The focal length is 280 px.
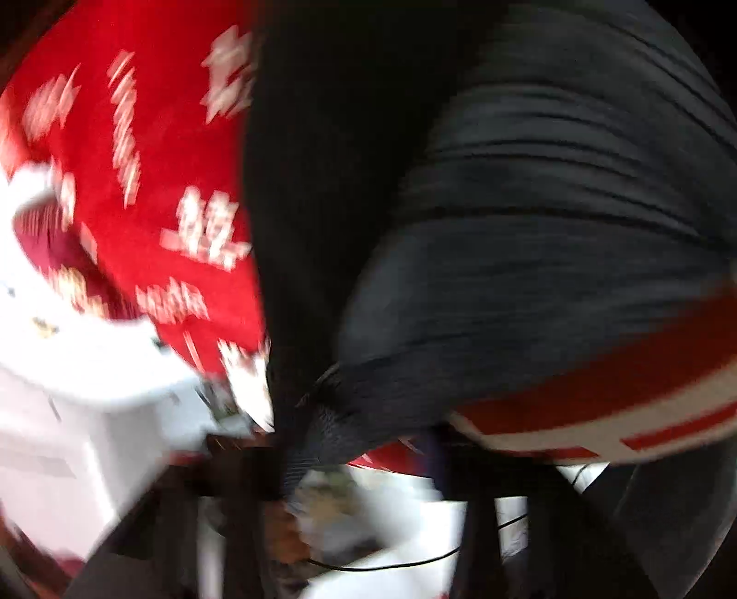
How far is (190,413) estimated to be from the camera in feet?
9.93

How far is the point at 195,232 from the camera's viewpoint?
50.6 cm

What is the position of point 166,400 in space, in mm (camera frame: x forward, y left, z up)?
(2930, 2546, -1134)

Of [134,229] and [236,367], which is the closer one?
[134,229]

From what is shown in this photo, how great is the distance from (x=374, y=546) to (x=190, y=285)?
4.12 meters

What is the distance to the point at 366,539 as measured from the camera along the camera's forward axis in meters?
3.10

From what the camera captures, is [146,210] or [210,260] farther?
[210,260]

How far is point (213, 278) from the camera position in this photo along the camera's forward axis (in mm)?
682

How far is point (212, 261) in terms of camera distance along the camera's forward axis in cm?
58.8

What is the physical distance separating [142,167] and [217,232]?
0.722 feet

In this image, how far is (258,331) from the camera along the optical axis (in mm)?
981

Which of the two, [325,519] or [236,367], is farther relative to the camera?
[325,519]

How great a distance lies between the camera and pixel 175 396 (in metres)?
3.00

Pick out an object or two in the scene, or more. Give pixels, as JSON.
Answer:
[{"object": "pants", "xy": [553, 231]}]

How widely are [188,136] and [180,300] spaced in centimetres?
64.5

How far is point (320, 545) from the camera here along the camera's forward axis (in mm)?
2989

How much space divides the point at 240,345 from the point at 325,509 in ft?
10.58

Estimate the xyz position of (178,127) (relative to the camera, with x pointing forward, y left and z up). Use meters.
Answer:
(0.311, 0.297, 0.301)
